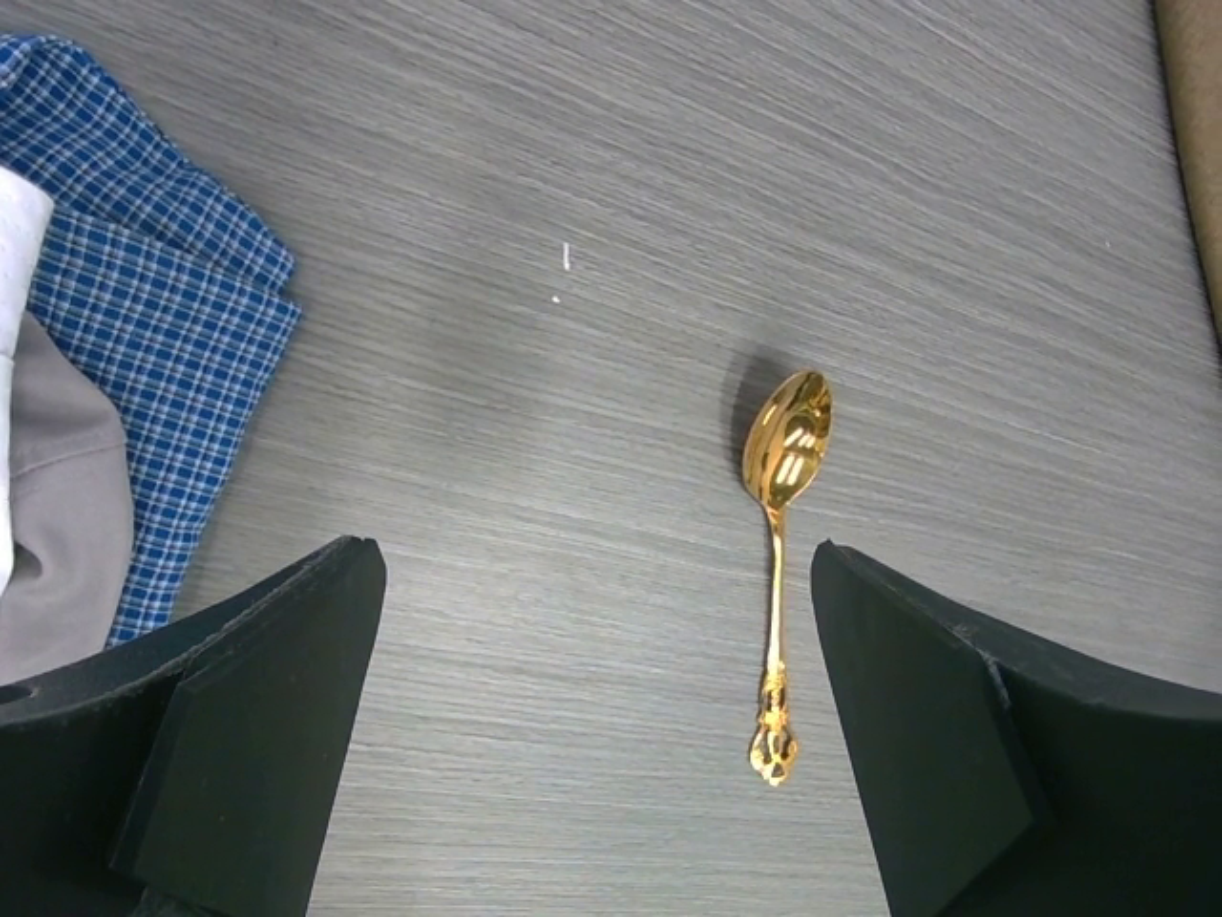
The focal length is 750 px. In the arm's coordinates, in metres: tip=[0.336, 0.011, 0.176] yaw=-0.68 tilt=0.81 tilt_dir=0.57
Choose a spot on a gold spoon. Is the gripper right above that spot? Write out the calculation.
Gold spoon: pixel (787, 440)
Where the gripper would land: (474, 464)
Error right in the picture ≈ 0.127 m
Error up in the picture ≈ 0.009 m
Picture right, in the arm's axes = (cos(yaw), sin(yaw)) = (cos(-0.68), sin(-0.68)) = (0.778, -0.629)
Picture up, in the arm's axes = (-sin(yaw), cos(yaw)) = (0.629, 0.778)
Move = error right × picture right + error up × picture up = 0.127 × (0.778, -0.629) + 0.009 × (0.629, 0.778) = (0.104, -0.073) m
Goal = tip + move = (0.336, 0.011) + (0.104, -0.073) = (0.440, -0.062) m
Length of the move = √(0.104² + (-0.073)²) = 0.127 m
Lined up (within 0.02 m)? 0.127 ≥ 0.02, so no
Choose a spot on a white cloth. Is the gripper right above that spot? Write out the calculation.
White cloth: pixel (27, 209)
Where the gripper would land: (474, 464)
Error right in the picture ≈ -0.129 m
Error up in the picture ≈ 0.081 m
Picture right, in the arm's axes = (cos(yaw), sin(yaw)) = (cos(-0.68), sin(-0.68)) = (0.778, -0.629)
Picture up, in the arm's axes = (-sin(yaw), cos(yaw)) = (0.629, 0.778)
Move = error right × picture right + error up × picture up = -0.129 × (0.778, -0.629) + 0.081 × (0.629, 0.778) = (-0.049, 0.144) m
Goal = tip + move = (0.336, 0.011) + (-0.049, 0.144) = (0.287, 0.155) m
Length of the move = √((-0.049)² + 0.144²) = 0.152 m
Lined up (within 0.02 m)? 0.152 ≥ 0.02, so no
